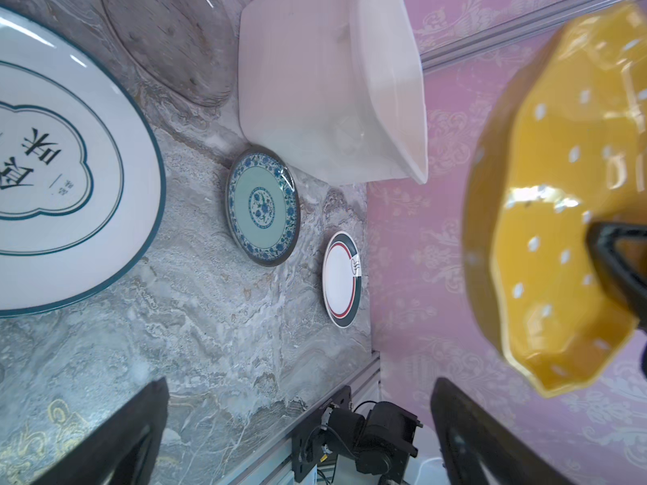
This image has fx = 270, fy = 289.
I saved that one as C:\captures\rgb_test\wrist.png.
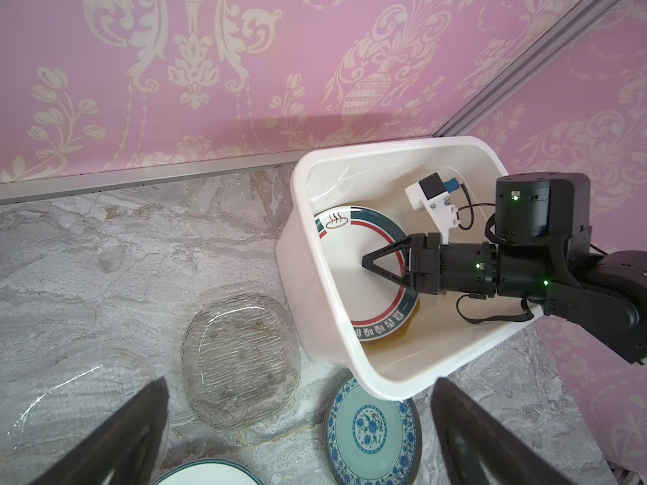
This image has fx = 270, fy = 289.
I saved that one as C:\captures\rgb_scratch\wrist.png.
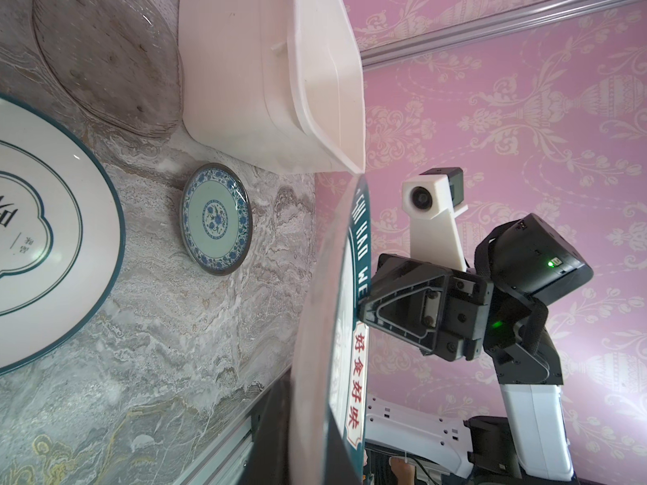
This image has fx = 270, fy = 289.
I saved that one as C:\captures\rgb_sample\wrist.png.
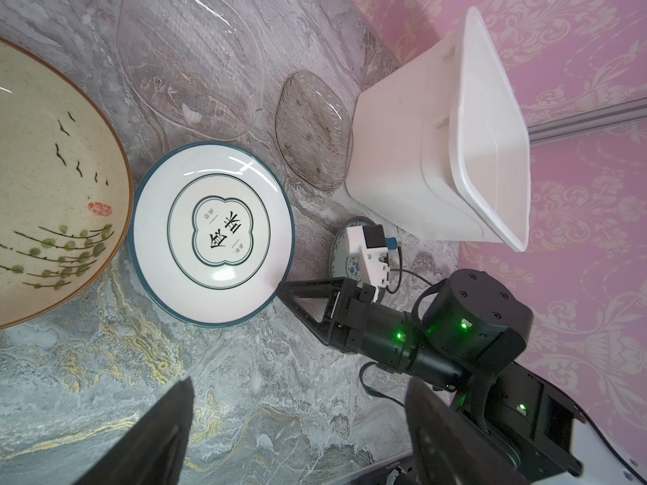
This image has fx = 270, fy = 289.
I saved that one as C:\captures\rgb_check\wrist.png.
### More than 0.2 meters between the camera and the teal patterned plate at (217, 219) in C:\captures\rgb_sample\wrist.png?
yes

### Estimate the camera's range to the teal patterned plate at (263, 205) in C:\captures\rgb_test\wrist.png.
Maybe 0.378 meters.

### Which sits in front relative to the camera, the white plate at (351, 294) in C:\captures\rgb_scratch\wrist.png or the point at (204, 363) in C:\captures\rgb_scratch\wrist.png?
Looks like the point at (204, 363) in C:\captures\rgb_scratch\wrist.png.

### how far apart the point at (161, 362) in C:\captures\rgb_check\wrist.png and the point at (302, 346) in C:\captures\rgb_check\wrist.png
Roughly 0.181 meters.

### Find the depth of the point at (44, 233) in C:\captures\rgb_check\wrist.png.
That's 0.188 meters.

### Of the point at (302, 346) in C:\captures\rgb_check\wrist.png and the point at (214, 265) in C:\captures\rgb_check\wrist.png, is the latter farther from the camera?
no

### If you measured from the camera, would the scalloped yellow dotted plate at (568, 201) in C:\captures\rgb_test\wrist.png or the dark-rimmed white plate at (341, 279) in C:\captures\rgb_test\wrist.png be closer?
Pretty sure it's the scalloped yellow dotted plate.

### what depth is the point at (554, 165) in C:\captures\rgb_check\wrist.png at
0.735 meters from the camera.

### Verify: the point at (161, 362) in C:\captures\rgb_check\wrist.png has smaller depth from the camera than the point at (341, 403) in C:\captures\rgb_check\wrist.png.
yes

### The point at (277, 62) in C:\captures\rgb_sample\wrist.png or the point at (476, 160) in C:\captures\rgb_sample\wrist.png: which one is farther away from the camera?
It would be the point at (476, 160) in C:\captures\rgb_sample\wrist.png.

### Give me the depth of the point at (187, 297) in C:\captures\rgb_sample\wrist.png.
The point at (187, 297) in C:\captures\rgb_sample\wrist.png sits about 0.341 meters away.

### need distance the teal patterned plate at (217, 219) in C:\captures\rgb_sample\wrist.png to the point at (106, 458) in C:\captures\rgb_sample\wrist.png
0.274 meters

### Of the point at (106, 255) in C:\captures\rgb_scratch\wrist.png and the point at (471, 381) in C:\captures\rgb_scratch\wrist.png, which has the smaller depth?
Should be the point at (106, 255) in C:\captures\rgb_scratch\wrist.png.

